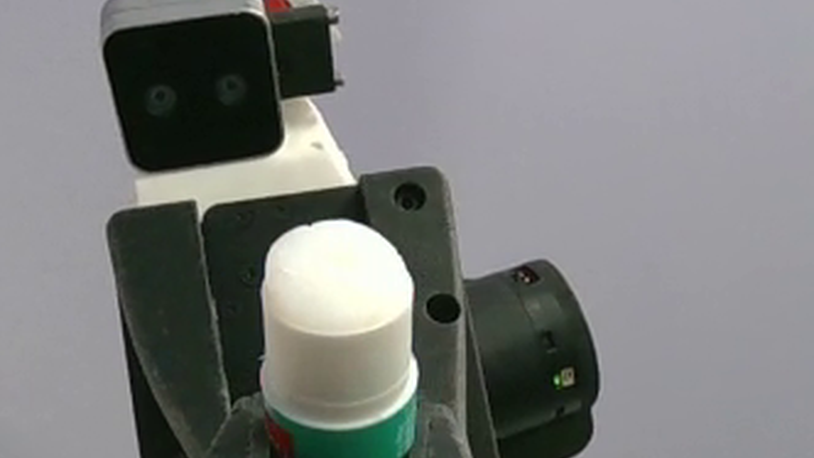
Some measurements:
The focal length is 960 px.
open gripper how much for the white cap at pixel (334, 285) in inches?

The white cap at pixel (334, 285): about 0.7in.

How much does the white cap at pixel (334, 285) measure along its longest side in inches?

I'd put the white cap at pixel (334, 285) at 0.9in.

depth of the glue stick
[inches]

The depth is 4.3in.

